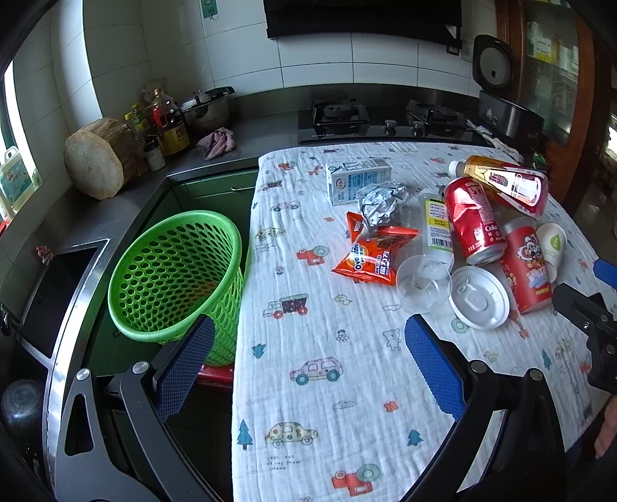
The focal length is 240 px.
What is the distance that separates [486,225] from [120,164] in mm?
882

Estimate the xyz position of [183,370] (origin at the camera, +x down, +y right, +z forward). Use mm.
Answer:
(47, -49, 74)

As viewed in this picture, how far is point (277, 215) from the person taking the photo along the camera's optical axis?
1.317 ft

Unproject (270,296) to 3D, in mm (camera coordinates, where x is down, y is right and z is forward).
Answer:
(58, -50, 292)

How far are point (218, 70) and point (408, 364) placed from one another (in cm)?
122.7

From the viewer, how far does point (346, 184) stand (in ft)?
1.237

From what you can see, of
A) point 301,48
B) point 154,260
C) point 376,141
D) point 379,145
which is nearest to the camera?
point 154,260

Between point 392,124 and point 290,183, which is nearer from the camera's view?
point 290,183

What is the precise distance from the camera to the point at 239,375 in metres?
0.224

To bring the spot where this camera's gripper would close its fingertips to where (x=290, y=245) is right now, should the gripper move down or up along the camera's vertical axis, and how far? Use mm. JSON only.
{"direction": "up", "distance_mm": 41}

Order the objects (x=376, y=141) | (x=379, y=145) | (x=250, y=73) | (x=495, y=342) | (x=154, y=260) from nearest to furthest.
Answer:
(x=495, y=342) → (x=154, y=260) → (x=379, y=145) → (x=376, y=141) → (x=250, y=73)

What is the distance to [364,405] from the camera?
192 mm

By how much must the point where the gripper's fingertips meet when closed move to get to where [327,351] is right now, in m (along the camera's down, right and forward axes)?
(0.074, 0.019, 0.106)

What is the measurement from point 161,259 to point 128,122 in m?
0.653

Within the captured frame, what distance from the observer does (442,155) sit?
528 mm

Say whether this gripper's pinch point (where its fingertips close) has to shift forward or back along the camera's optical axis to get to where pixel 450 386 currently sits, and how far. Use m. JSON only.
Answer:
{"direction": "back", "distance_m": 0.067}

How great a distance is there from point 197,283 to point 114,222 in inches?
13.00

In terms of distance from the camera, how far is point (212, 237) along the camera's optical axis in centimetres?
43.7

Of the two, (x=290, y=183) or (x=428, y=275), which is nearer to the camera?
(x=428, y=275)

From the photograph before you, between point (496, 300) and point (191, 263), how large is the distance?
0.565 m

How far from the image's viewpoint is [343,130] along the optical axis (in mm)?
704

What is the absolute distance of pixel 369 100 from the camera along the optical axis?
0.933 meters

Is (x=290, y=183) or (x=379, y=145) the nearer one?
(x=290, y=183)

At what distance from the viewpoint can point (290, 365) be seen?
228mm

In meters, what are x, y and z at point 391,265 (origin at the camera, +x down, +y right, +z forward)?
(0.018, 0.093, 0.261)

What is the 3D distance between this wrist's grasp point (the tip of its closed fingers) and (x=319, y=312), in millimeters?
145

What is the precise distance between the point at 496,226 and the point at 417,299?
0.138 meters
